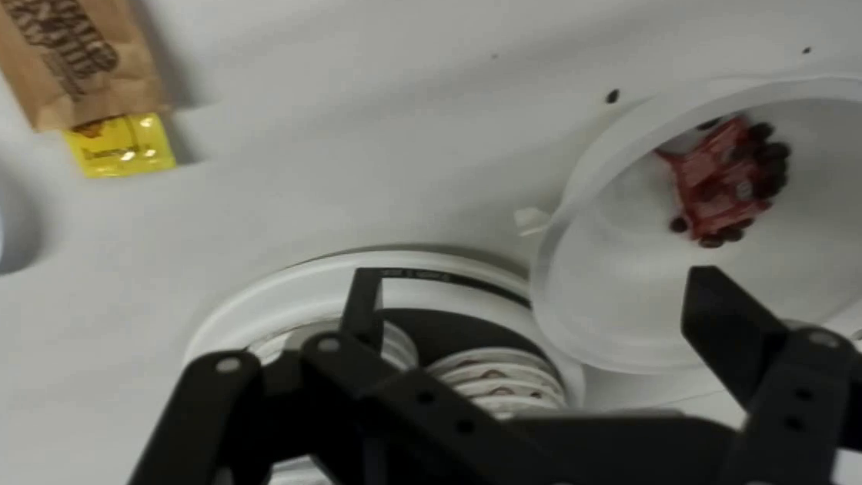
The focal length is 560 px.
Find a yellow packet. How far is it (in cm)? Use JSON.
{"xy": [124, 148], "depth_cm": 21.3}
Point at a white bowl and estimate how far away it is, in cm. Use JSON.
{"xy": [843, 192], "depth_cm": 25.0}
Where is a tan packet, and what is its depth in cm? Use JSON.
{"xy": [53, 33], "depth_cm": 18.3}
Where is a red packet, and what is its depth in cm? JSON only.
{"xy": [718, 180], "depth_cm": 24.5}
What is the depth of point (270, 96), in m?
0.22
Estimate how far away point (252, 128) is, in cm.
22.7
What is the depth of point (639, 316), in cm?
29.4
